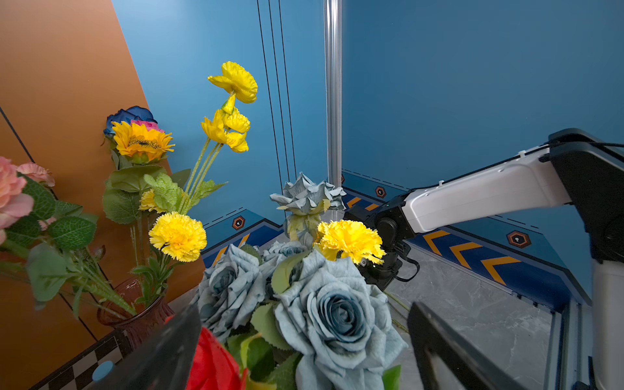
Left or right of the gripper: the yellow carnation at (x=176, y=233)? left
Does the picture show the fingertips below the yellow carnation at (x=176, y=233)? yes
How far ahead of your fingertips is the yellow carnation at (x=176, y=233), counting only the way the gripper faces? 17.0 cm
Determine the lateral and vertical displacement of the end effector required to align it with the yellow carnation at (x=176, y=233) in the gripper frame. left: 16.9 cm, then down: 8.8 cm
